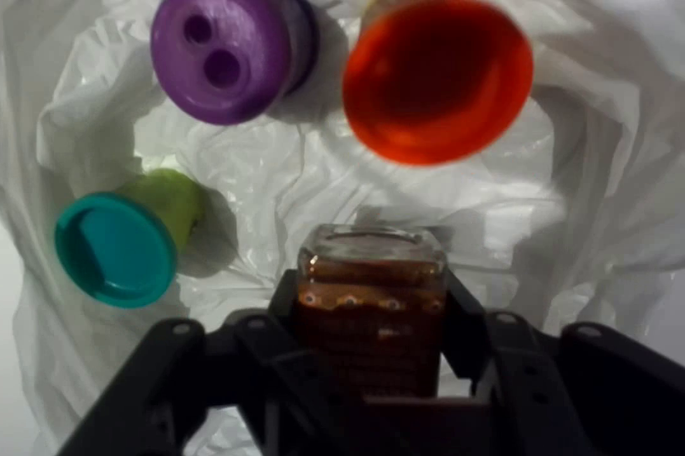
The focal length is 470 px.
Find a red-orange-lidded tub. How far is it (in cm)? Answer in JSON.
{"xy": [434, 89], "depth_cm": 13.4}
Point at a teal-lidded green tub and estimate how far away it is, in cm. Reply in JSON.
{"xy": [125, 248], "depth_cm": 18.8}
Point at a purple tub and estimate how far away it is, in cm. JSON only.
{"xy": [249, 60], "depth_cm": 13.9}
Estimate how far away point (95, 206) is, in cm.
18.1
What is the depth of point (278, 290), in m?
0.152
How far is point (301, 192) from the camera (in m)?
0.212
